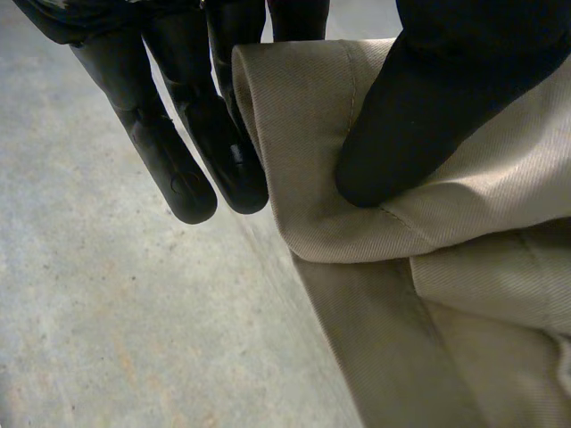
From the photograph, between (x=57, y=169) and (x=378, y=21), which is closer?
(x=57, y=169)

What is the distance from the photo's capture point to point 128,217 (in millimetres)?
807

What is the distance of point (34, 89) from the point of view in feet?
2.972

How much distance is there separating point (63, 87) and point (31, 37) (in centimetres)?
20.7

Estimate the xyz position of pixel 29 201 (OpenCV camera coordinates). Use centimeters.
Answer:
(-58.2, -3.6, 78.8)

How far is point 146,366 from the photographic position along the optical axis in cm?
69.2

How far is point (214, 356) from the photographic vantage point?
71.8 cm

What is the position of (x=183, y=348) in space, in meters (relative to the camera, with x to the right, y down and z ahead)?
(-0.211, 0.269, 0.715)

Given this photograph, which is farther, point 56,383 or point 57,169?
point 57,169

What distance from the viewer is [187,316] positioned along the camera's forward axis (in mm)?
740

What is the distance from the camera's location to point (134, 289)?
0.746 meters

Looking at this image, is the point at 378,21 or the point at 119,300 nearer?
the point at 119,300

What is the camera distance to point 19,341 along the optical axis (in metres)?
0.677

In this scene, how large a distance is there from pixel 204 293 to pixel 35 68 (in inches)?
30.45

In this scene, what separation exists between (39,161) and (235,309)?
1.926 ft

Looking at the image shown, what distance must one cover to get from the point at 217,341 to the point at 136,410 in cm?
19.2

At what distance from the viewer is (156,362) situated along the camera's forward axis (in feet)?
2.289
